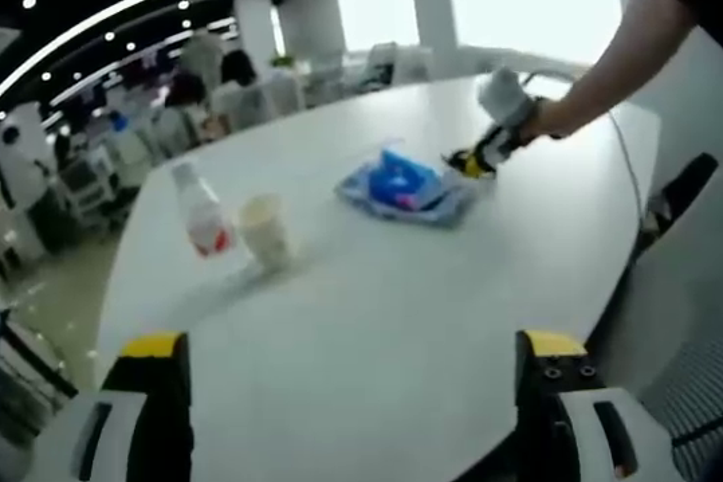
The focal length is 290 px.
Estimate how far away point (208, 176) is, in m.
0.702
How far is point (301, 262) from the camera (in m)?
0.367
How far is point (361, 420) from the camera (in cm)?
19.0
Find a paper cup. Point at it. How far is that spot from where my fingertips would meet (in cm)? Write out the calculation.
Where the fingertips would meet: at (343, 326), depth ≈ 12.4 cm
Paper cup: at (260, 226), depth ≈ 31.3 cm
Forward = object depth − fingertip depth = 31.3 − 12.4 = 18.9 cm
Right of the fingertips ≈ -9.7 cm
Down from the fingertips ≈ -4.0 cm
Straight-line distance = √(forward² + right² + down²) = √(18.9² + (-9.7)² + (-4.0)²) = 21.6 cm
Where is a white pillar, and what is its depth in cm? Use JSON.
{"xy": [251, 7], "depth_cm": 422.4}
